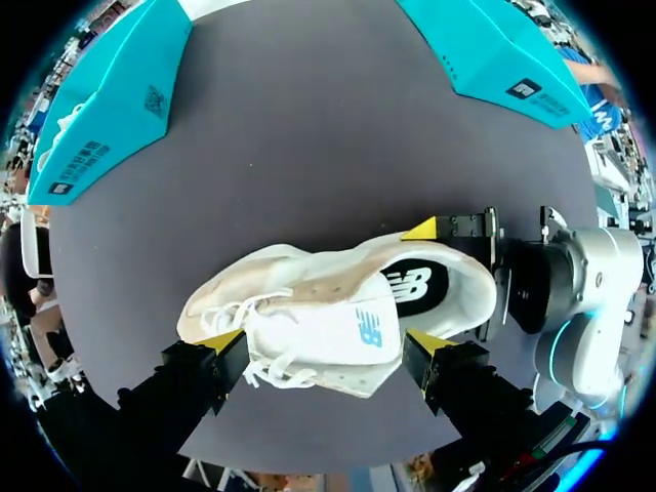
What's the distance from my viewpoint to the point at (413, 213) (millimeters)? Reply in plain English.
Looks like 223 millimeters.
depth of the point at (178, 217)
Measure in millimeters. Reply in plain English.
It's 215 millimeters away.
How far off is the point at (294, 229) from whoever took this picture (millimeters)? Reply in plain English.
It's about 221 millimeters away.
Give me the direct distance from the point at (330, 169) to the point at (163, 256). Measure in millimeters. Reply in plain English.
Roughly 230 millimeters in a straight line.
